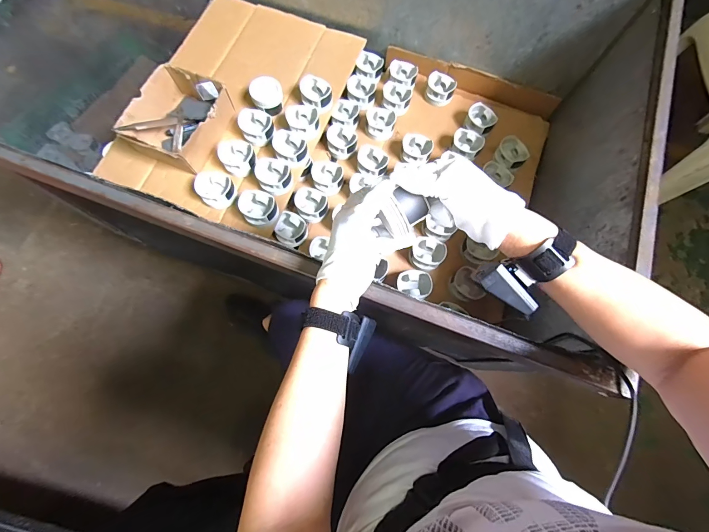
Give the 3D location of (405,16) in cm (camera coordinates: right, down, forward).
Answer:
(12.8, -62.7, 82.4)

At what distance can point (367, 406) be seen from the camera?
0.448m

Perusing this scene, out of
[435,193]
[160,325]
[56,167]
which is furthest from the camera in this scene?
[160,325]

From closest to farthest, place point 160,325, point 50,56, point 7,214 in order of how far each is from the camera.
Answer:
point 50,56, point 160,325, point 7,214

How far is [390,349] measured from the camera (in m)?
0.508

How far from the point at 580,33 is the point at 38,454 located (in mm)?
1719

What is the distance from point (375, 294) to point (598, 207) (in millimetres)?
422

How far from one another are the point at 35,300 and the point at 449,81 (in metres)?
1.421

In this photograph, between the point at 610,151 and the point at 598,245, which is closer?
the point at 598,245

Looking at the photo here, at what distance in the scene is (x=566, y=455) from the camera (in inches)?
35.85

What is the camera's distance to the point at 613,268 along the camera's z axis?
321 millimetres

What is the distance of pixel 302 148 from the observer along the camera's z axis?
2.457ft

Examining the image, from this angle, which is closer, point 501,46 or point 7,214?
point 501,46

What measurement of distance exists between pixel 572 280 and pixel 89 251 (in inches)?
53.19

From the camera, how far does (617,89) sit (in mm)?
618

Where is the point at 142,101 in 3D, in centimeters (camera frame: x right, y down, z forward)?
(-47.1, -36.5, 72.9)

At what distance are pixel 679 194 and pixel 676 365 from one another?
107.5cm

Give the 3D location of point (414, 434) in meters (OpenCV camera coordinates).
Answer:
(0.077, 0.214, 0.418)

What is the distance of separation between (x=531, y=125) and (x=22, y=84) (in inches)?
44.16

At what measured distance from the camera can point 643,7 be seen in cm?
63.0

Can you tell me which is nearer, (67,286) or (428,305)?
(428,305)

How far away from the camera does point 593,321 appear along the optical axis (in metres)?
0.332

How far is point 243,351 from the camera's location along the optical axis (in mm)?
1022
